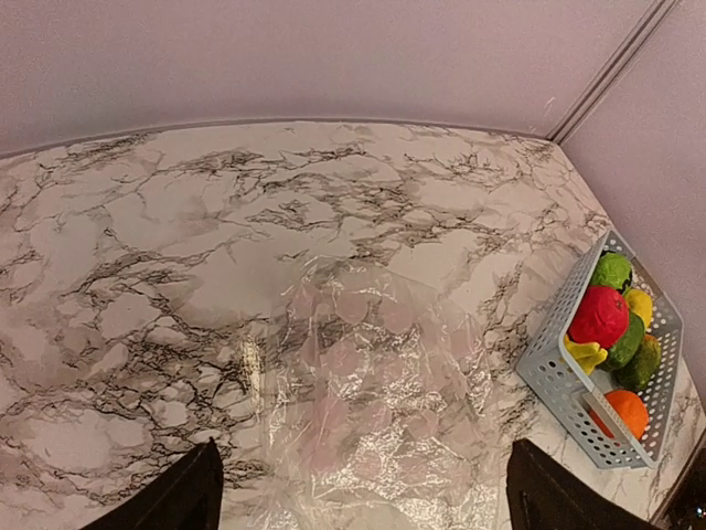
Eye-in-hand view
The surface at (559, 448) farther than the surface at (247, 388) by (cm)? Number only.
5.9
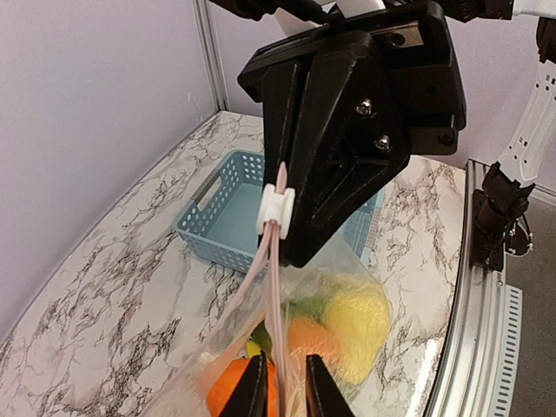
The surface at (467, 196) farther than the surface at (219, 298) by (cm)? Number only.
10.3
